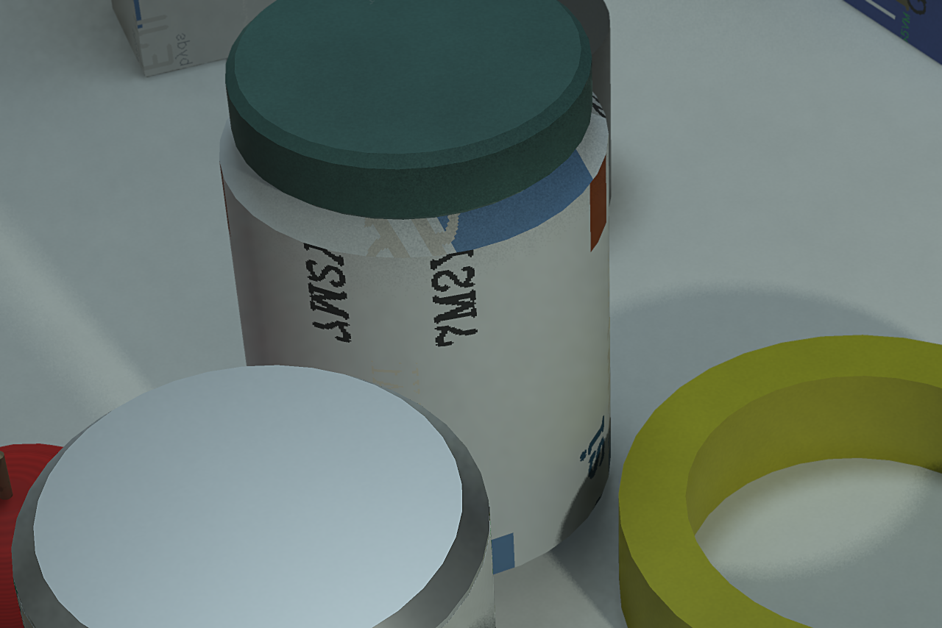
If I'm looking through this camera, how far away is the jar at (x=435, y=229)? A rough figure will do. 45 cm
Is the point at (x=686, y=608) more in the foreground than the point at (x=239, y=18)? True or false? true
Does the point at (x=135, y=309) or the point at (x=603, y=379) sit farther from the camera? the point at (x=135, y=309)
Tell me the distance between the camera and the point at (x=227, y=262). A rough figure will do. 60 cm
